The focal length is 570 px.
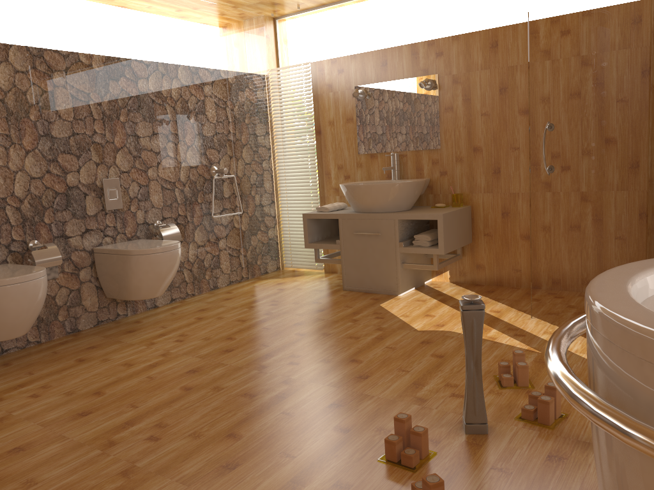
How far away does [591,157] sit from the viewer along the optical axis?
3.09m

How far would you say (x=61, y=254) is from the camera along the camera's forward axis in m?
3.41

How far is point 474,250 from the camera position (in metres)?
4.07

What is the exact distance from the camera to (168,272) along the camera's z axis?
3488 mm

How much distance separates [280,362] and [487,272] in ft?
6.24

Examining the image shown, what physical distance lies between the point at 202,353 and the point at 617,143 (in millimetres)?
2525

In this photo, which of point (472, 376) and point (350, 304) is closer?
point (472, 376)

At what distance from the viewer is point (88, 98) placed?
11.5 feet

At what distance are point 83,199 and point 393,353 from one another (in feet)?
7.01

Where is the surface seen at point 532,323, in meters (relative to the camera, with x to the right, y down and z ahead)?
(1.13, 0.43, 3.11)

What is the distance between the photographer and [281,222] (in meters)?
5.07

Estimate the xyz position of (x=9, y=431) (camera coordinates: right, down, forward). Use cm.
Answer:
(-124, 73, 221)

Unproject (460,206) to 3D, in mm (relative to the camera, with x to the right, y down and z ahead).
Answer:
(935, -271, 3977)

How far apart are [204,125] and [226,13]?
934 mm

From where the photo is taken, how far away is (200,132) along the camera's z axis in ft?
14.0

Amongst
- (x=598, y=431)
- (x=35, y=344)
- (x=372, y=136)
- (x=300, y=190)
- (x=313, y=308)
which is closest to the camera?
(x=598, y=431)

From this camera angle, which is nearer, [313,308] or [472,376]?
[472,376]

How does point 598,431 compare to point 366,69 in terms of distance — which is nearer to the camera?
point 598,431

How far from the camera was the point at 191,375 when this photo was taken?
2.68m

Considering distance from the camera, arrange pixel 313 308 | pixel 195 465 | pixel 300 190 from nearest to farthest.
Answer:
1. pixel 195 465
2. pixel 313 308
3. pixel 300 190

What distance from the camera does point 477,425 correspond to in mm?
1944

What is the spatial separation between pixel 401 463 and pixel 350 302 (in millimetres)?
2050

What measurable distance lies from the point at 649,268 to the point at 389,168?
303 cm
